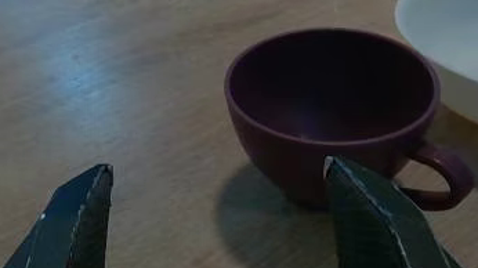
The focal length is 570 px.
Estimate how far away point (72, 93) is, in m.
0.40
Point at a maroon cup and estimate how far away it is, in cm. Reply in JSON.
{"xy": [314, 96], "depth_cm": 30.5}
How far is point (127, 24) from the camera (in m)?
0.47
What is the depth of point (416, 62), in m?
0.27
